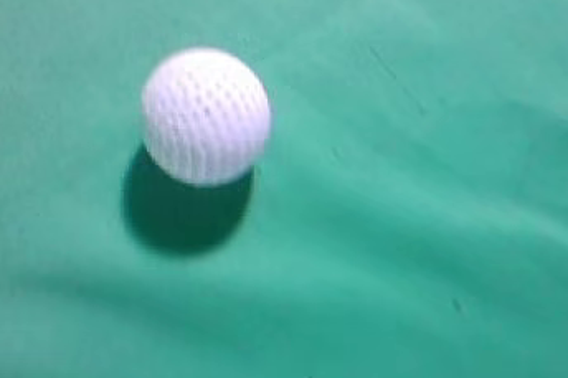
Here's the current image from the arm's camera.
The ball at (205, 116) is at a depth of 0.23 m.
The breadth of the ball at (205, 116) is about 0.04 m.
